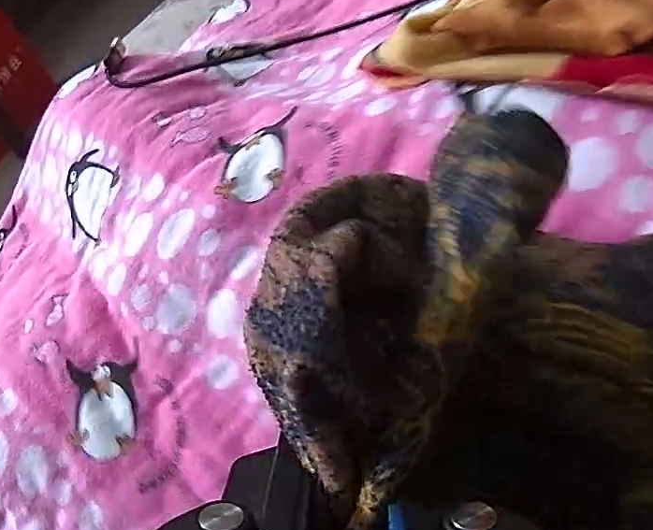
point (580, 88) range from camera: 206 mm.
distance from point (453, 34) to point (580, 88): 58 mm.
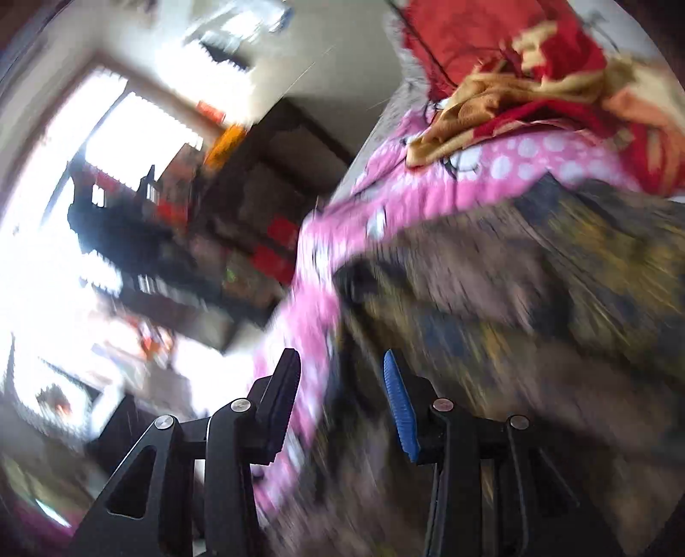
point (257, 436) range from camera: 69 mm.
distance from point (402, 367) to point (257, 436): 61 mm.
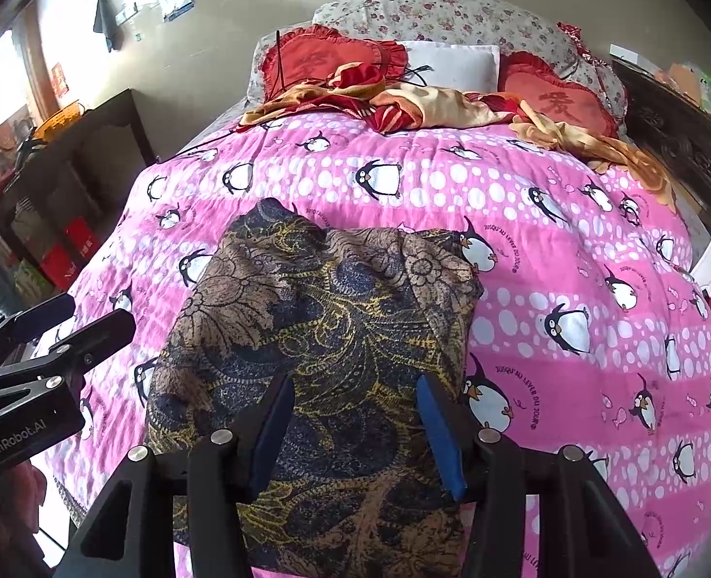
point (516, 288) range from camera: 234 mm.
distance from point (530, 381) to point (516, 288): 84 mm.
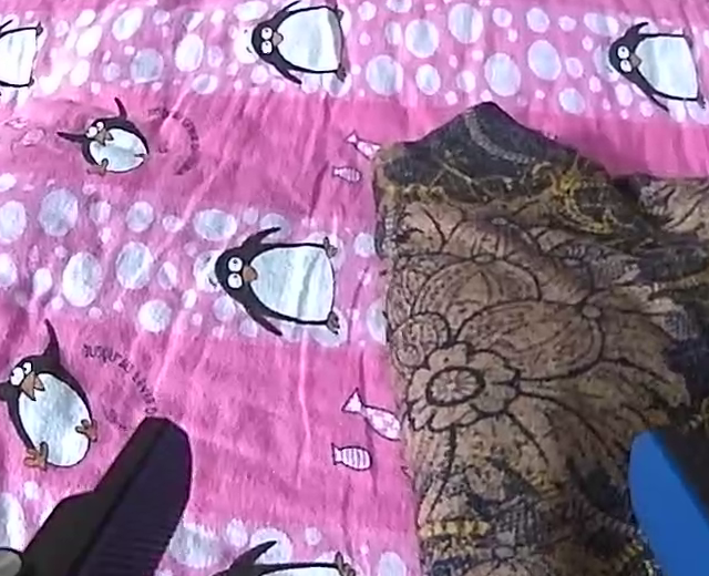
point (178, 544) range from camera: 214 mm.
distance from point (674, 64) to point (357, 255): 199 mm.
